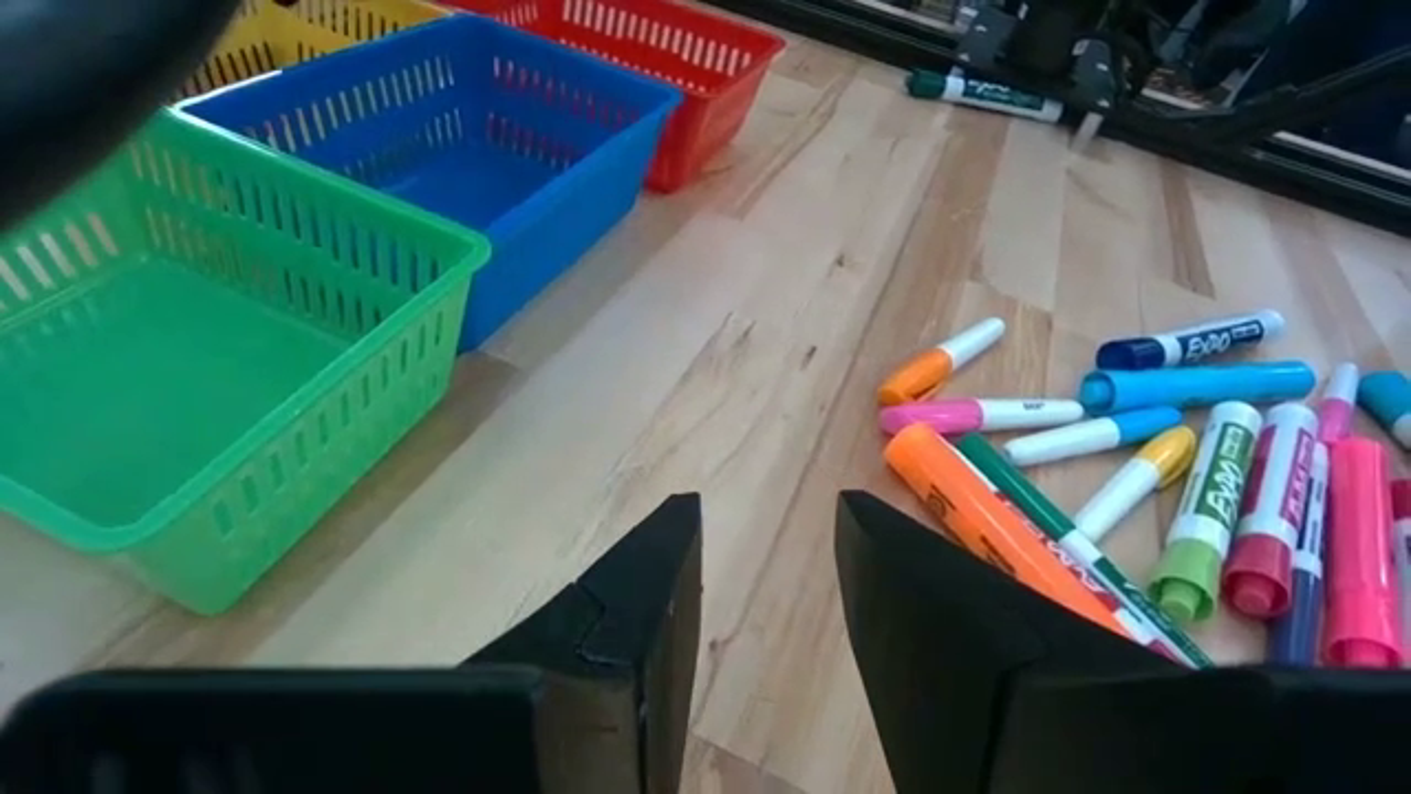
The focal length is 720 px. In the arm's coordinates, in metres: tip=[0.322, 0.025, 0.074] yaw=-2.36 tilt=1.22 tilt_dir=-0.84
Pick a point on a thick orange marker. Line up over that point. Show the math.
Thick orange marker: pixel (982, 521)
Going straight down, the gripper lands at: (698, 762)
Gap right in the image ~ 0.083 m
Gap up in the image ~ 0.070 m
Image right, in the arm's axes = (cos(yaw), sin(yaw)) = (cos(-2.36), sin(-2.36)) = (-0.710, -0.704)
Image up, in the arm's axes = (-sin(yaw), cos(yaw)) = (0.704, -0.710)
Move = gap right * image right + gap up * image up = 0.083 * (-0.710, -0.704) + 0.070 * (0.704, -0.710) = (-0.010, -0.108) m
Target = tip + move = (0.322, 0.025) + (-0.010, -0.108) = (0.312, -0.083) m
Length of the move = sqrt((-0.010)**2 + (-0.108)**2) = 0.108 m
Lined up before the move (within 0.02 m)? 0.108 >= 0.02, so no
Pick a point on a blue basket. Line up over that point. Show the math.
Blue basket: pixel (477, 120)
Going straight down, the gripper lands at: (698, 762)
Gap right in the image ~ -0.116 m
Gap up in the image ~ 0.271 m
Image right, in the arm's axes = (cos(yaw), sin(yaw)) = (cos(-2.36), sin(-2.36)) = (-0.710, -0.704)
Image up, in the arm's axes = (-sin(yaw), cos(yaw)) = (0.704, -0.710)
Move = gap right * image right + gap up * image up = -0.116 * (-0.710, -0.704) + 0.271 * (0.704, -0.710) = (0.273, -0.111) m
Target = tip + move = (0.322, 0.025) + (0.273, -0.111) = (0.595, -0.086) m
Length of the move = sqrt(0.273**2 + (-0.111)**2) = 0.295 m
Lined up before the move (within 0.02 m)? 0.295 >= 0.02, so no
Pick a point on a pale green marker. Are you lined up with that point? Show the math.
Pale green marker: pixel (1198, 541)
Going straight down, the gripper lands at: (698, 762)
Gap right in the image ~ 0.156 m
Gap up in the image ~ 0.072 m
Image right, in the arm's axes = (cos(yaw), sin(yaw)) = (cos(-2.36), sin(-2.36)) = (-0.710, -0.704)
Image up, in the arm's axes = (-sin(yaw), cos(yaw)) = (0.704, -0.710)
Move = gap right * image right + gap up * image up = 0.156 * (-0.710, -0.704) + 0.072 * (0.704, -0.710) = (-0.060, -0.161) m
Target = tip + move = (0.322, 0.025) + (-0.060, -0.161) = (0.262, -0.136) m
Length of the move = sqrt((-0.060)**2 + (-0.161)**2) = 0.172 m
Lined up (within 0.02 m)? 0.172 >= 0.02, so no
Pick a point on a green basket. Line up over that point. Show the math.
Green basket: pixel (232, 294)
Going straight down, the gripper lands at: (698, 762)
Gap right in the image ~ -0.160 m
Gap up in the image ~ 0.129 m
Image right, in the arm's axes = (cos(yaw), sin(yaw)) = (cos(-2.36), sin(-2.36)) = (-0.710, -0.704)
Image up, in the arm's axes = (-sin(yaw), cos(yaw)) = (0.704, -0.710)
Move = gap right * image right + gap up * image up = -0.160 * (-0.710, -0.704) + 0.129 * (0.704, -0.710) = (0.204, 0.021) m
Target = tip + move = (0.322, 0.025) + (0.204, 0.021) = (0.526, 0.046) m
Length of the move = sqrt(0.204**2 + 0.021**2) = 0.205 m
Lined up before the move (within 0.02 m)? 0.205 >= 0.02, so no
